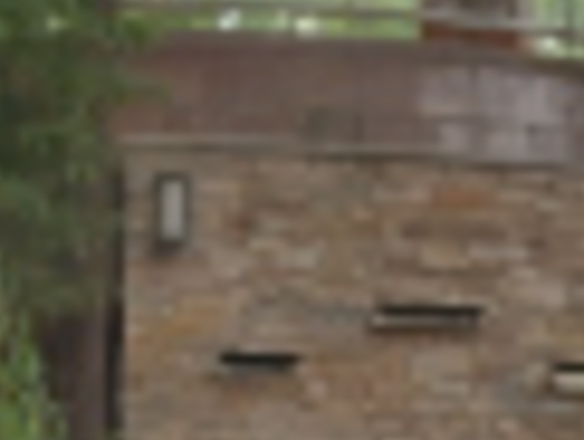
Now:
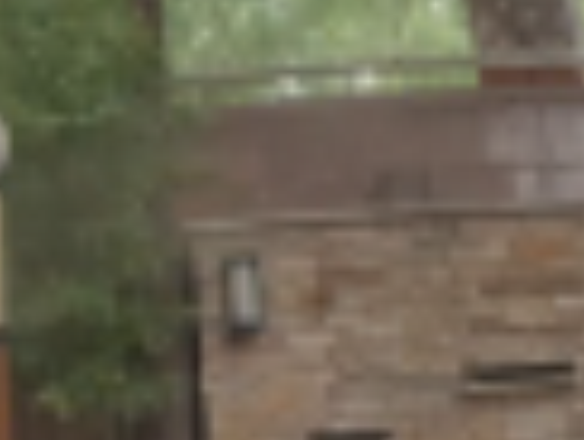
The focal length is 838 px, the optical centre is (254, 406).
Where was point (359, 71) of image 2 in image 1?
[302, 14]
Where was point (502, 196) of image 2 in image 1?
[429, 145]
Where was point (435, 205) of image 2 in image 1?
[364, 146]
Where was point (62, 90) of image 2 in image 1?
[18, 0]
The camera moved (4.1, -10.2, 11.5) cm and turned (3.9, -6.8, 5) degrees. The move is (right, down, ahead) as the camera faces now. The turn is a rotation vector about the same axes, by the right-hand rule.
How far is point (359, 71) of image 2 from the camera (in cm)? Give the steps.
In image 1: (302, 14)
Lens distortion: too large to triangulate
Estimated depth ≈ 297.0 cm
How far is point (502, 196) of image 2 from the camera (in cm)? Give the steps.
In image 1: (429, 145)
Lens distortion: too large to triangulate
Estimated depth ≈ 301.4 cm
